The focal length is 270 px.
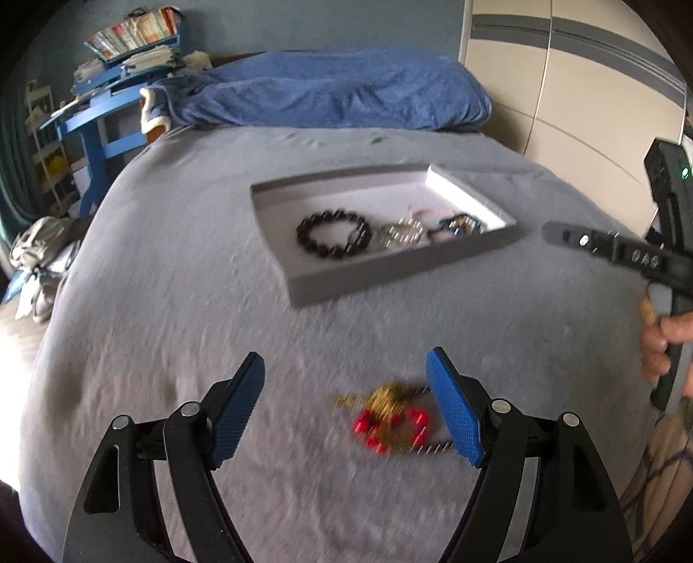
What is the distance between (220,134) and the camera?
0.668 m

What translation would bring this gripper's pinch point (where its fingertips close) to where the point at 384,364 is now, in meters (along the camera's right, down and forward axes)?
(0.027, 0.021, 0.054)

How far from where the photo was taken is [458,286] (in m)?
0.245

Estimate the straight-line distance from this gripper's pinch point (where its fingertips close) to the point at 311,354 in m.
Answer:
0.063

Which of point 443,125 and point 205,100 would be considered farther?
point 443,125

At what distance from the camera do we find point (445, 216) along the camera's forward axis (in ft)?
1.114

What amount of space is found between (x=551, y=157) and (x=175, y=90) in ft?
5.993

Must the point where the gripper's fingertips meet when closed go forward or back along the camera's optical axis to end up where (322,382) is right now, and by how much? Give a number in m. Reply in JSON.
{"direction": "forward", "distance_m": 0.041}

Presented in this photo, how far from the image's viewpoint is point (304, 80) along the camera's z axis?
76.2 centimetres

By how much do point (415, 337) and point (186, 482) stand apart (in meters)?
0.185

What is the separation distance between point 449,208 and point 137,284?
0.410 m

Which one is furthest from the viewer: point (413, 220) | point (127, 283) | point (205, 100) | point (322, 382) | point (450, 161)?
point (205, 100)

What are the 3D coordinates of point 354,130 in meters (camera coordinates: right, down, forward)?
(0.025, -0.487, 0.734)

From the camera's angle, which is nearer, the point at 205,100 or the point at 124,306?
the point at 124,306

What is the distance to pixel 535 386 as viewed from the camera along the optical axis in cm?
16.5

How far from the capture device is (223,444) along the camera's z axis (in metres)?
0.065

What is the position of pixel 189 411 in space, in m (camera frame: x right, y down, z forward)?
(-0.050, 0.039, 0.067)

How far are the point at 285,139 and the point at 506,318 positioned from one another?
63.4cm

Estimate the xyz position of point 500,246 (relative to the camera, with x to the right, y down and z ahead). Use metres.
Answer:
(0.196, -0.051, 0.299)

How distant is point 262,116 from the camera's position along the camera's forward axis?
754mm

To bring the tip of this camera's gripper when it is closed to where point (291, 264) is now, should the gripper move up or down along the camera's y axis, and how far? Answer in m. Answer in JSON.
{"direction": "up", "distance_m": 0.056}

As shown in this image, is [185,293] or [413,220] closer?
[185,293]

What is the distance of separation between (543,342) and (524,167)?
0.732m

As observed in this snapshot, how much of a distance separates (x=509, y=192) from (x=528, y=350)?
0.413m

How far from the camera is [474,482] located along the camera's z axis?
0.388 ft

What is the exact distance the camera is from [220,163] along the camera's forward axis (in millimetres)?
468

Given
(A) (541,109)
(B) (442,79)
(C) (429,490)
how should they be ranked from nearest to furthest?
(C) (429,490)
(B) (442,79)
(A) (541,109)
